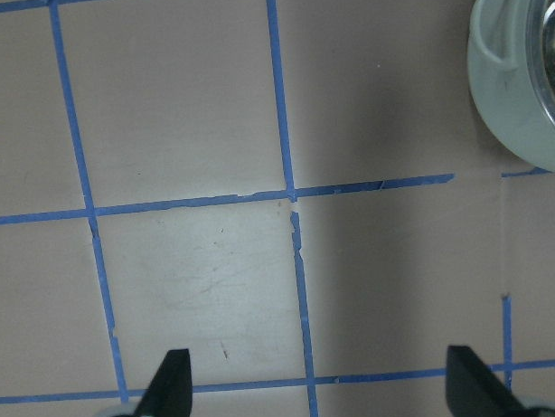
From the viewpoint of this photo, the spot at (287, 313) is 51 centimeters away.
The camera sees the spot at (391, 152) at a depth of 46 centimeters.
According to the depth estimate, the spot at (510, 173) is 46 centimeters from the camera.
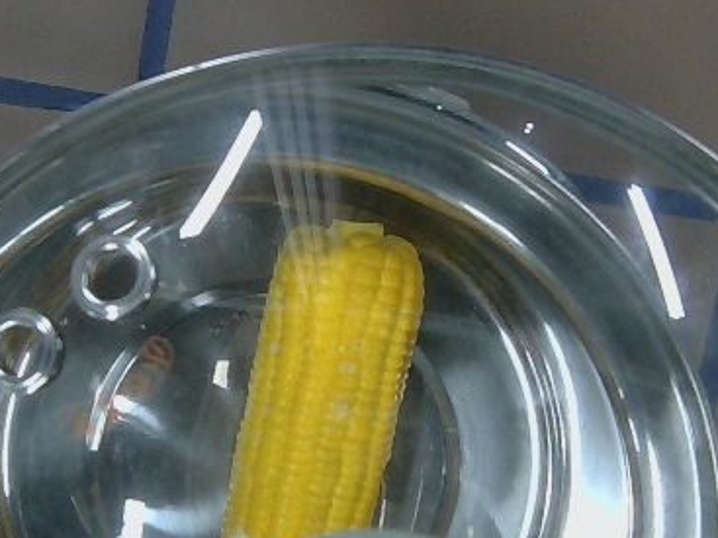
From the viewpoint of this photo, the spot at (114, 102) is 22 centimeters away.
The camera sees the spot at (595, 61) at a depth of 37 centimeters.
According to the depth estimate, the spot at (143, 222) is 26 centimeters from the camera.
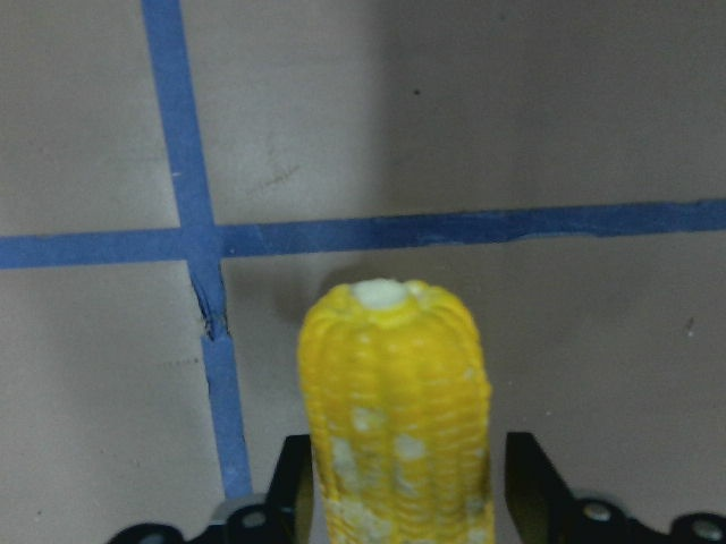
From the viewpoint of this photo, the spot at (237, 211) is 16 centimeters away.
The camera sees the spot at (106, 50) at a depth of 14 centimeters.
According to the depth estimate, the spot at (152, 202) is 16 centimeters from the camera.
